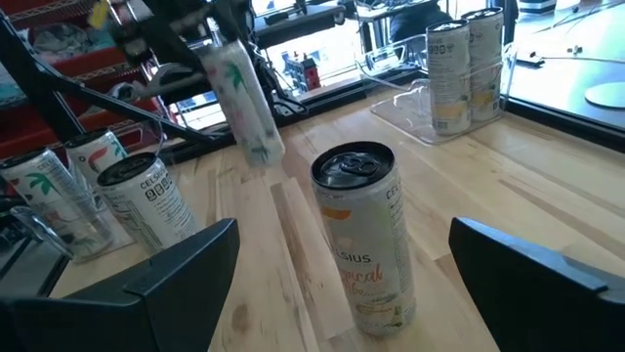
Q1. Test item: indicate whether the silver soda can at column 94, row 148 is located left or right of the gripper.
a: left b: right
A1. a

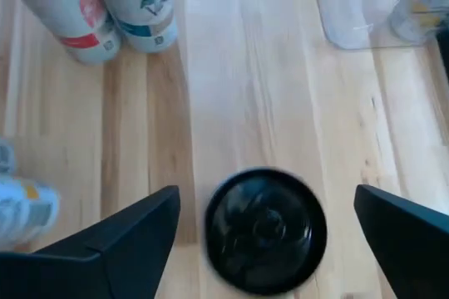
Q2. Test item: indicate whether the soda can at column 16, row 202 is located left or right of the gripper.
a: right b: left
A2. b

